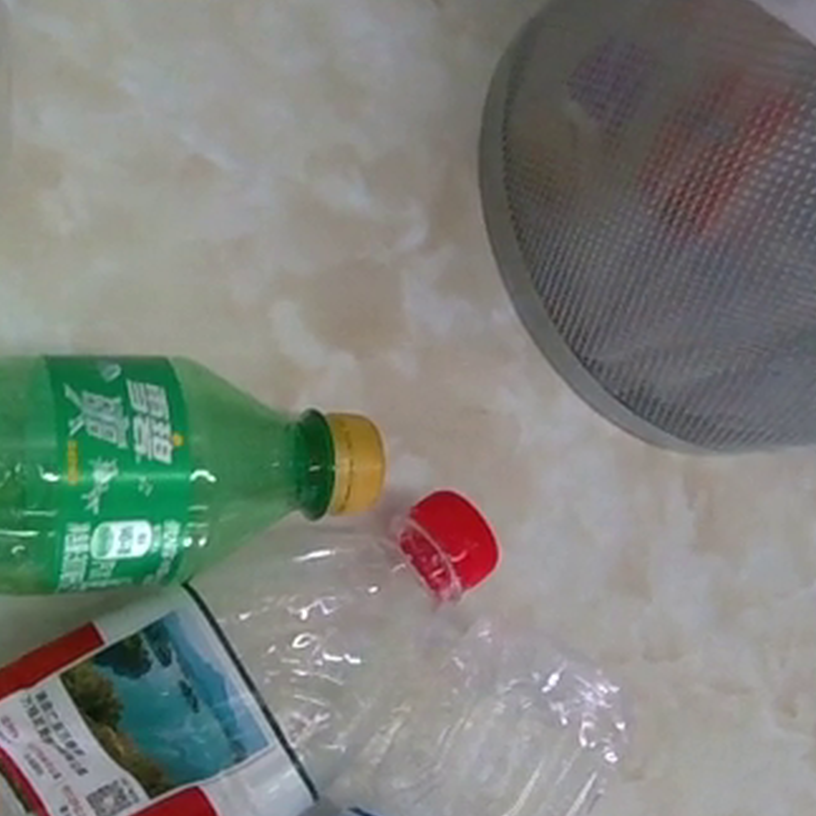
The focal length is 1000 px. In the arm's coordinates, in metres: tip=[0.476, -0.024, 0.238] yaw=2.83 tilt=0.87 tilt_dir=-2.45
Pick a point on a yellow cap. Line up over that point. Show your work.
Yellow cap: at (356, 464)
Spot straight below the gripper: (78, 678)
Offset right in the picture ≈ 0.068 m
Offset up in the picture ≈ 0.059 m
Picture right, in the arm's axes = (cos(yaw), sin(yaw)) = (cos(2.83), sin(2.83)) = (-0.952, 0.307)
Picture up, in the arm's axes = (-sin(yaw), cos(yaw)) = (-0.307, -0.952)
Move = offset right * picture right + offset up * picture up = 0.068 * (-0.952, 0.307) + 0.059 * (-0.307, -0.952) = (-0.083, -0.035) m
Target = tip + move = (0.476, -0.024) + (-0.083, -0.035) = (0.393, -0.059) m
Length of the move = sqrt((-0.083)^2 + (-0.035)^2) = 0.090 m
Already lined up (within 0.02 m)? 0.090 >= 0.02, so no
